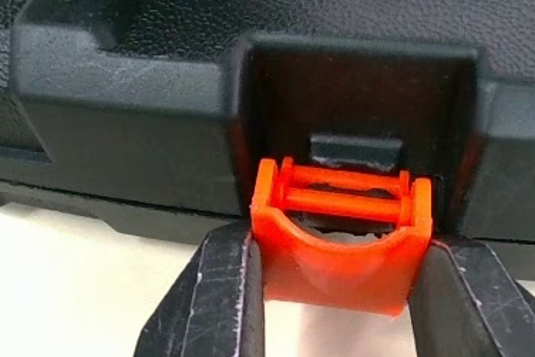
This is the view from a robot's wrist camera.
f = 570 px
Query: need width of the small orange latch near (308, 269)
Result: Roughly 28 mm.
